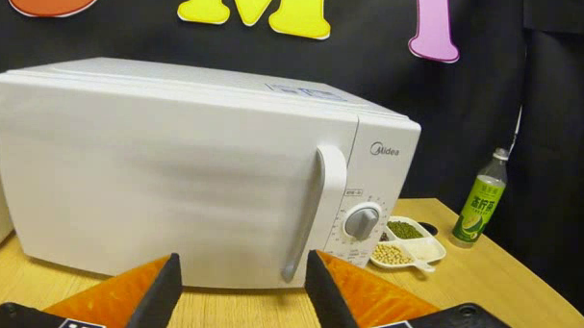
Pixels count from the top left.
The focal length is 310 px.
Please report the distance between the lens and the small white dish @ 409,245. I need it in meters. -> Approximately 0.457 meters.
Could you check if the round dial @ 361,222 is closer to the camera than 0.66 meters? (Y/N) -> Y.
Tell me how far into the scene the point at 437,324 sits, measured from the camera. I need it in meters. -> Approximately 0.077 meters.
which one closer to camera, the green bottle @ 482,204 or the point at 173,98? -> The point at 173,98.
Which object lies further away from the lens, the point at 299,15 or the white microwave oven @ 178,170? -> The point at 299,15.
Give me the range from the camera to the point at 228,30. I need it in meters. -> Approximately 0.564 meters.
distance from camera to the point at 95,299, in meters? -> Approximately 0.090 meters.
